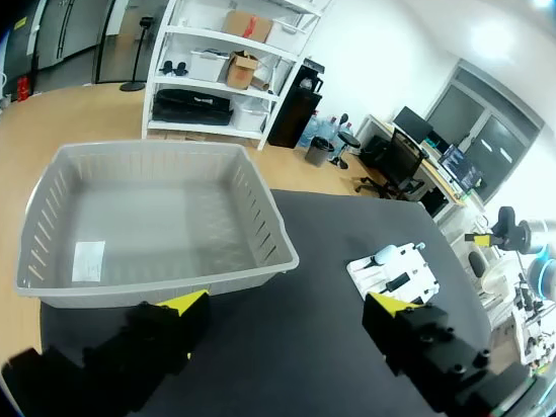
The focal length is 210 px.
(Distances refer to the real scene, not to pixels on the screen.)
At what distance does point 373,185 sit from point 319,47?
5.478 ft

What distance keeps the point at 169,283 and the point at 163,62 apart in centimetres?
198.6

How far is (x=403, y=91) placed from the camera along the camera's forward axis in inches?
86.95

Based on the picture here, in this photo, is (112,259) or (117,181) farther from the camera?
(117,181)

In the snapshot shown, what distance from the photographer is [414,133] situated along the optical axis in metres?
2.163

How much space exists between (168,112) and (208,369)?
6.107 ft

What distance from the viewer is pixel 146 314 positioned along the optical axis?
0.202ft

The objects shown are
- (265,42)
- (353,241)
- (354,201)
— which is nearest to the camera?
(353,241)

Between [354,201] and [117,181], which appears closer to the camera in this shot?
[117,181]

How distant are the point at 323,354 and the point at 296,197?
0.308m

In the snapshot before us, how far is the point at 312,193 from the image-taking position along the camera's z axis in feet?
1.587

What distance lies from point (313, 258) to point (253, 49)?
2032mm

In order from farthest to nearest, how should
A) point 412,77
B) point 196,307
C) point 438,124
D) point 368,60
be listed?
point 438,124 → point 412,77 → point 368,60 → point 196,307

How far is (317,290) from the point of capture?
301 millimetres

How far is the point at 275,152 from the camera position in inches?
82.49

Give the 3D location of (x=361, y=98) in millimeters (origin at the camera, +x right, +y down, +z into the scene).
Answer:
(996, -1352, 2211)

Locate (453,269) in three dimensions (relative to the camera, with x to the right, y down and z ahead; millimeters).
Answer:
(620, 212, 542)

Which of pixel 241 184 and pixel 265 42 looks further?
pixel 265 42

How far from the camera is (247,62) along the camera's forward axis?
51.08 inches

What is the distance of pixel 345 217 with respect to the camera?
1.544 ft

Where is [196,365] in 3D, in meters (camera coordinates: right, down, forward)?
(-0.089, 0.166, 0.169)

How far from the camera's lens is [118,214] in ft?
0.834

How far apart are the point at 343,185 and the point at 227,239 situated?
6.646ft
